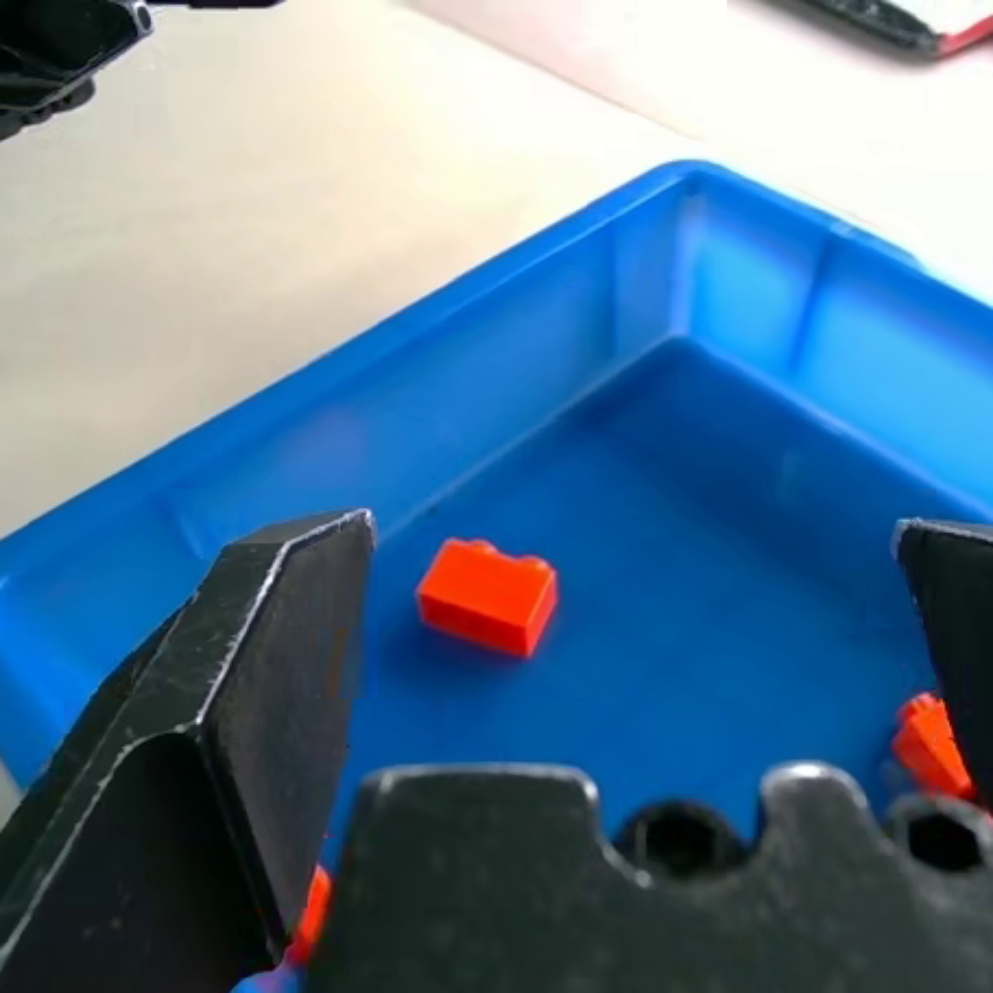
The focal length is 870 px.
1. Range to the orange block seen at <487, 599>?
Approx. 23.0 cm
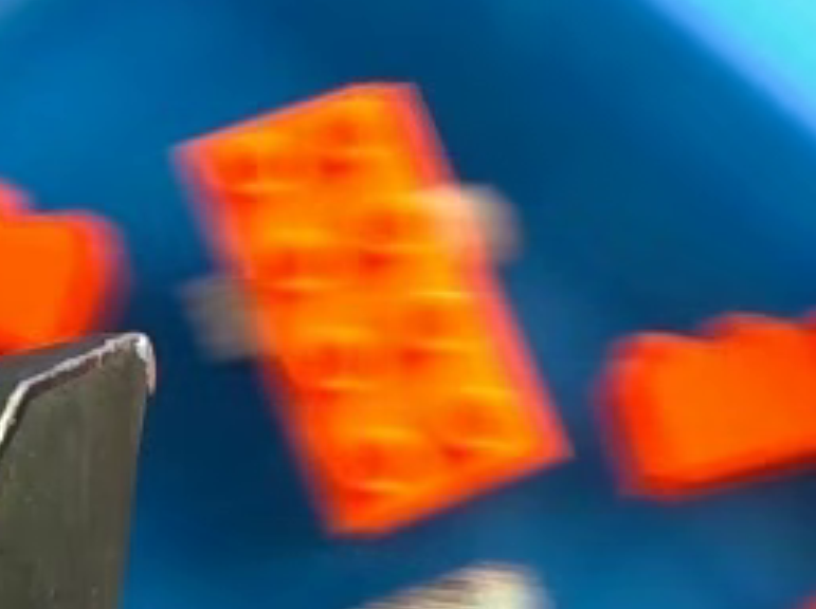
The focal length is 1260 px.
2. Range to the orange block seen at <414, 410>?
Approx. 15.3 cm
